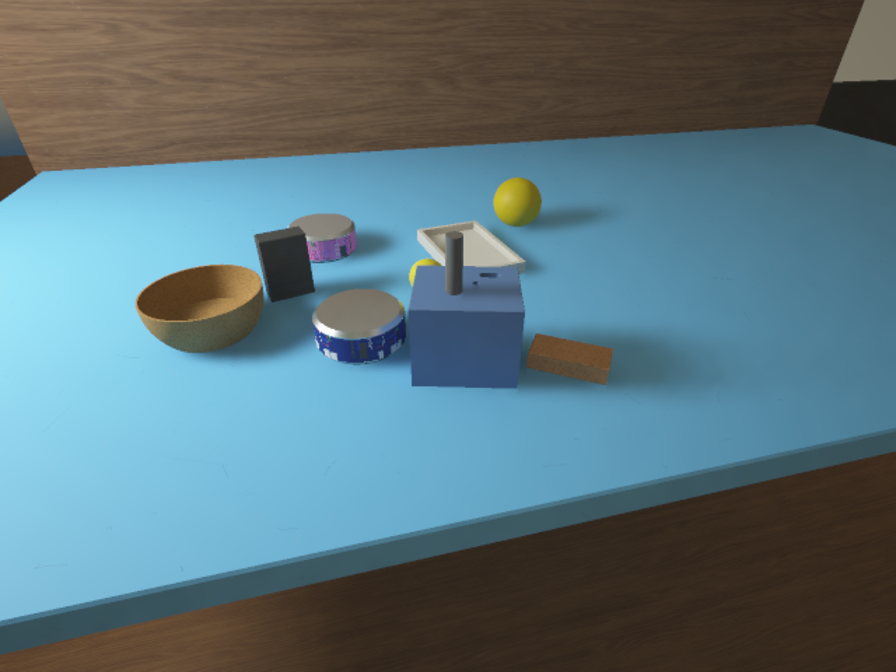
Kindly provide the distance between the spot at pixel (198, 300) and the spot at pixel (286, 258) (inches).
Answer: 4 inches
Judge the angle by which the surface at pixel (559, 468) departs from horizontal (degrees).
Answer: 0°
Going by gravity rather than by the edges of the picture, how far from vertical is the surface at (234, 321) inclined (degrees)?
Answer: 8°
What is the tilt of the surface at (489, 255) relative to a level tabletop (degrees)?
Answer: 1°
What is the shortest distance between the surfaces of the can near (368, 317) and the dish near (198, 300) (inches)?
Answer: 2 inches
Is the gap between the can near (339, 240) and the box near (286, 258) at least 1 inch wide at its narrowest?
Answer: yes
